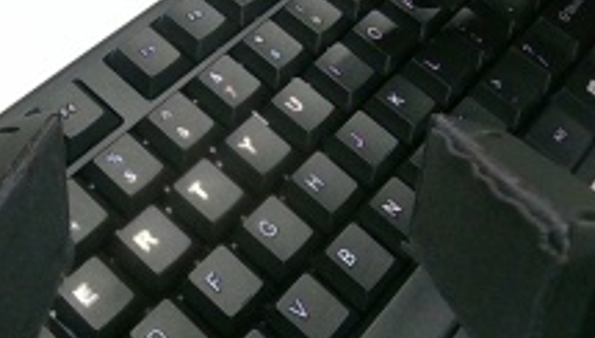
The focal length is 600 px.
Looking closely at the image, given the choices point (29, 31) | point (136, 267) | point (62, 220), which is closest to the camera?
point (62, 220)

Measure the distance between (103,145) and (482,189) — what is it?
0.309 feet

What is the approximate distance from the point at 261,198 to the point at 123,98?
0.046 metres

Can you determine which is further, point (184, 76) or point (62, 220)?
point (184, 76)

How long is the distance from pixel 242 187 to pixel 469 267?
0.068 metres

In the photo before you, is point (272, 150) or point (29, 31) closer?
point (272, 150)

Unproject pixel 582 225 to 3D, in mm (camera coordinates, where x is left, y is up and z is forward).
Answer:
(-35, -7, 82)

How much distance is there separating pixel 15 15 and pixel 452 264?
0.157 metres

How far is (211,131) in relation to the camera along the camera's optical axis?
6.20 inches

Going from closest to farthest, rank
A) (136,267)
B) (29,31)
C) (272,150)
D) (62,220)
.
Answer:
(62,220)
(136,267)
(272,150)
(29,31)

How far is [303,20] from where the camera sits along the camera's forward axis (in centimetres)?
18.3

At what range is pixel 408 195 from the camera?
0.533 feet

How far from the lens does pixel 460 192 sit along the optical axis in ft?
0.342

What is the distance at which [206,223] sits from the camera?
145mm

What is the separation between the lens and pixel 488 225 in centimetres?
9.7

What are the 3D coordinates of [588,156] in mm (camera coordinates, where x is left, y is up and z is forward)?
(-82, 3, 189)

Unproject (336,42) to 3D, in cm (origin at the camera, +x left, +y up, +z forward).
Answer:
(-1.1, 3.8, 18.8)

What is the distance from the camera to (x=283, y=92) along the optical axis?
0.552 feet

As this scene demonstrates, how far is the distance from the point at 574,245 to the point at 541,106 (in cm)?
12.3

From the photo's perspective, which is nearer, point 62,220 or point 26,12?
point 62,220

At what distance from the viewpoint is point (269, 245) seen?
0.477 feet

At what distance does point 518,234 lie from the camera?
3.54 inches
